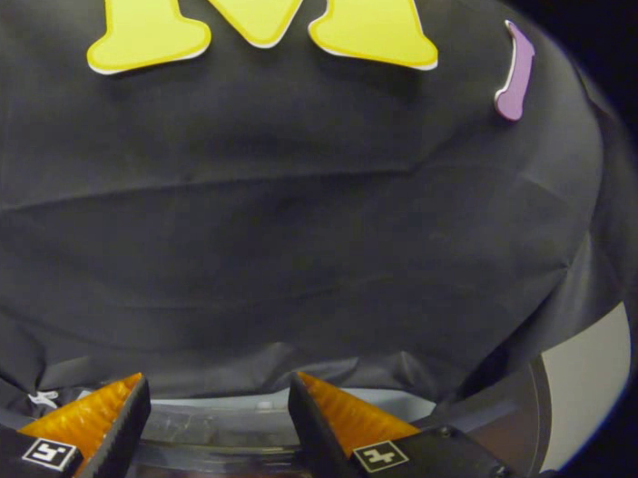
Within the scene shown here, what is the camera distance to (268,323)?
61.5 centimetres

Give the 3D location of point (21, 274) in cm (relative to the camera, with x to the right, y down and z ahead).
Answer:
(-51.8, 6.0, 31.2)

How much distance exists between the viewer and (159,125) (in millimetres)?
271

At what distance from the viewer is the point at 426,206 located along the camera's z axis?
493mm

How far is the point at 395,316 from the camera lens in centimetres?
73.0

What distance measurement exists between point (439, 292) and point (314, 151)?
537 mm

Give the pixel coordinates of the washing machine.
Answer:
[219,472]

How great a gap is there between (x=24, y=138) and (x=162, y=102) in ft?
0.63

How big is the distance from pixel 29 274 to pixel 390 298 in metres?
0.77

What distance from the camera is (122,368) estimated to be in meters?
0.64

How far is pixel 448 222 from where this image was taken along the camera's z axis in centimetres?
54.1

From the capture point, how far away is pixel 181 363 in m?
0.67

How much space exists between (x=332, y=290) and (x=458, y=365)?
2.270 ft

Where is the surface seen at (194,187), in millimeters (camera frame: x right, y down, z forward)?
(-152, -78, 340)

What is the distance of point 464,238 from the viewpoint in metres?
0.58

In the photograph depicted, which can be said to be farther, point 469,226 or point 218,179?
point 469,226

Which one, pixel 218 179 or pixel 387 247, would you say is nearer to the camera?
pixel 218 179
